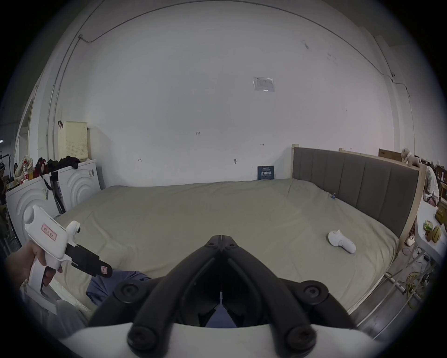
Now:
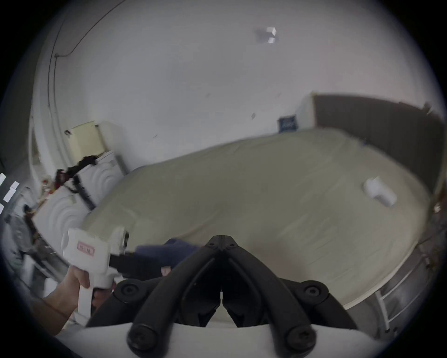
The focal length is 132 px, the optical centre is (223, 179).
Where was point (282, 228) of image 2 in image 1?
hidden
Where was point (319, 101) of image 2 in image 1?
[297, 153]
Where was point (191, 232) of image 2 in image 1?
[163, 265]
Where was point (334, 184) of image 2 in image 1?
[300, 234]
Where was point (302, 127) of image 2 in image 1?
[278, 177]
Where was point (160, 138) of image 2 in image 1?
[143, 163]
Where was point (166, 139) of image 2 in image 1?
[149, 165]
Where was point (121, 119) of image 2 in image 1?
[112, 131]
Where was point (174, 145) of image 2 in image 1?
[155, 174]
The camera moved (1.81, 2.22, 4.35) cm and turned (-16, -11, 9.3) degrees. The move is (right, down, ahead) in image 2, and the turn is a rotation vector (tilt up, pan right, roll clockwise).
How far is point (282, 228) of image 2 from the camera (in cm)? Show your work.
Same point in image 1: hidden, so can't triangulate
Depth by eye ≈ 29.6 cm
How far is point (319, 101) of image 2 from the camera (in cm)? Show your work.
Same point in image 1: (297, 153)
Lens distortion: too large to triangulate
Depth by eye ≈ 75.5 cm
